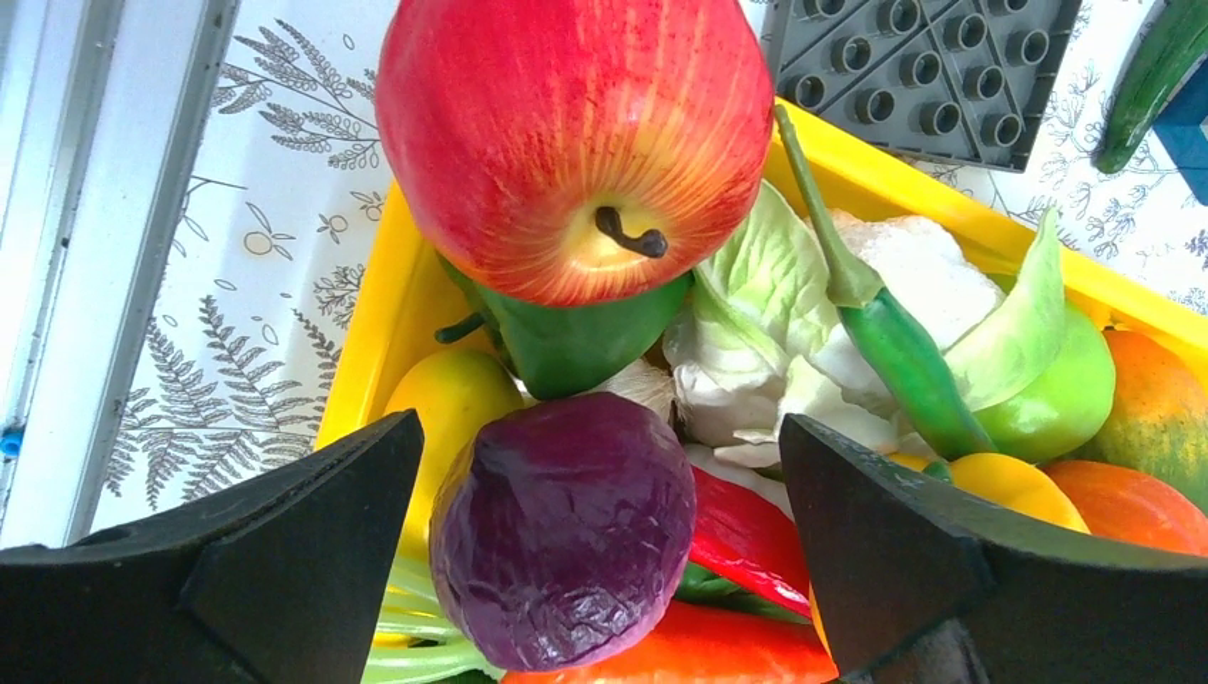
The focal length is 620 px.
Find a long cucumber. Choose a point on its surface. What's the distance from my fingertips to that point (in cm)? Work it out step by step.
Where the fingertips would meet: pixel (597, 426), depth ≈ 14.9 cm
Long cucumber: pixel (1171, 49), depth ≈ 26.4 cm
Forward = object depth − fingertip depth = 26.4 − 14.9 = 11.5 cm
Right of the fingertips ≈ 24.7 cm
Down from the fingertips ≈ -14.9 cm
Total distance = √(forward² + right² + down²) = √(11.5² + 24.7² + (-14.9)²) = 31.1 cm
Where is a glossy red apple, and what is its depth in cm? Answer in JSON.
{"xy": [576, 110], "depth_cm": 9.1}
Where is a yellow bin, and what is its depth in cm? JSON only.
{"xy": [873, 185], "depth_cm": 19.2}
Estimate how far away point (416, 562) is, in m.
0.182
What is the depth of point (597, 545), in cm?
14.0
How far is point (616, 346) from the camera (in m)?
0.172
